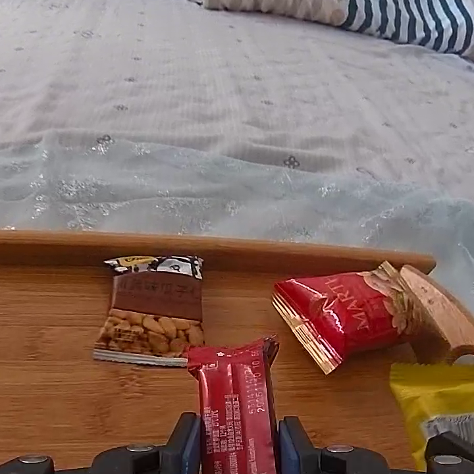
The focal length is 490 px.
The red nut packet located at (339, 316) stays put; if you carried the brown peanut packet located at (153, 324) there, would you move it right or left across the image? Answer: Right.
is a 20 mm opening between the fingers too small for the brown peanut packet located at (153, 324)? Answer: Yes.
